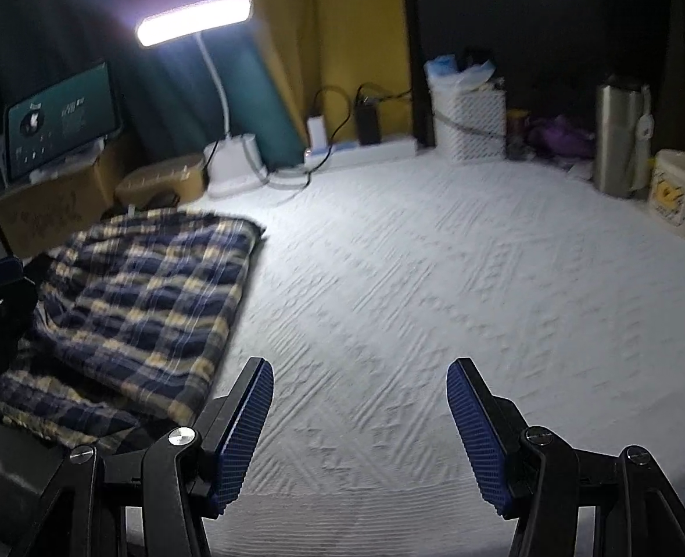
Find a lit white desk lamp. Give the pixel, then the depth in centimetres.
[195, 20], 34.2 cm
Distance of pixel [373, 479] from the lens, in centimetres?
Around 17.6 cm
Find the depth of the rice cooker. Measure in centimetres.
Not in the image
